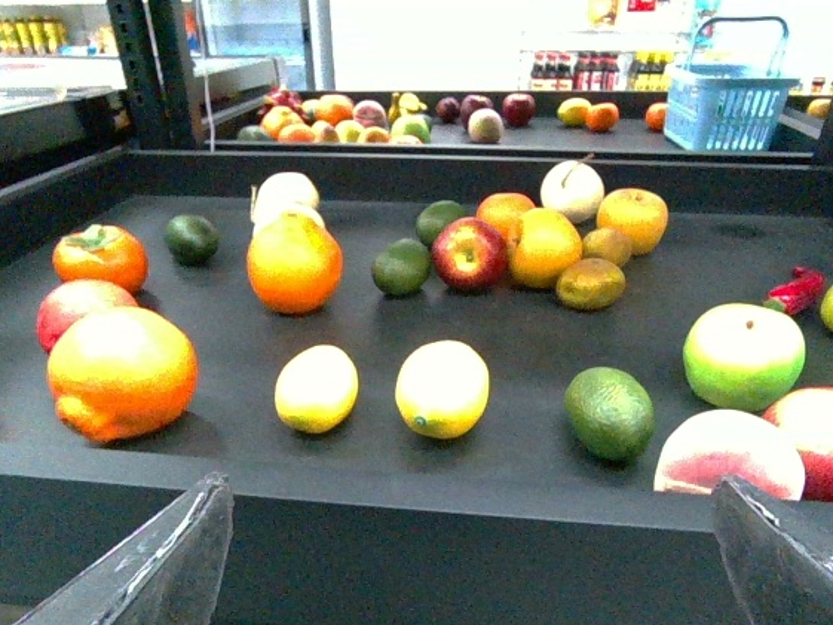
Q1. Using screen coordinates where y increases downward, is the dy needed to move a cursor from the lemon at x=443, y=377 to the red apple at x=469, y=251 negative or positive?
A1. negative

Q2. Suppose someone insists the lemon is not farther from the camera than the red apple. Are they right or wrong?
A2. right

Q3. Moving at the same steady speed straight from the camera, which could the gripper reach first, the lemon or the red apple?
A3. the lemon

